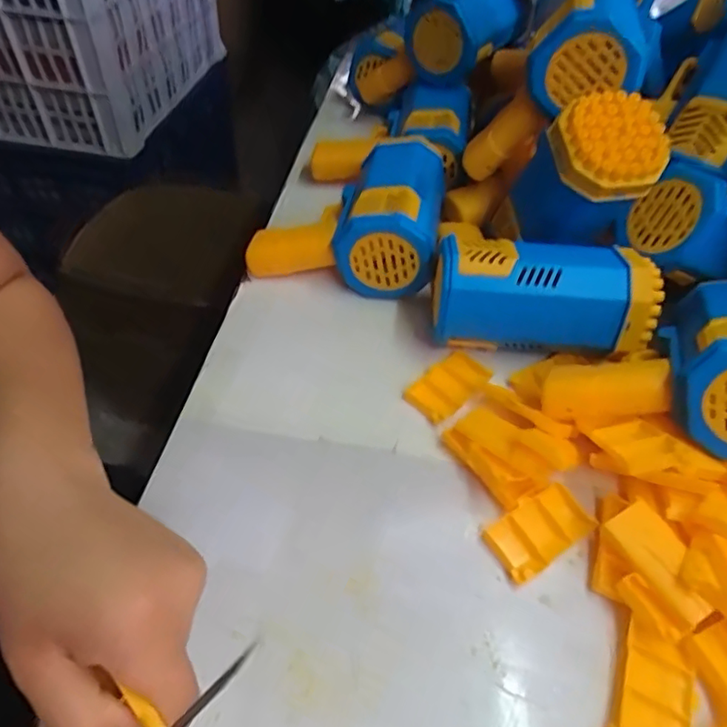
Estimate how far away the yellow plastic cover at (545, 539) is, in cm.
33.4
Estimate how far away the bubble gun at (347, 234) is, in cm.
48.2
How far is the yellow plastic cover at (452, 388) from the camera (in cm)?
40.2
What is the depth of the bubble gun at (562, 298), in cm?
41.1
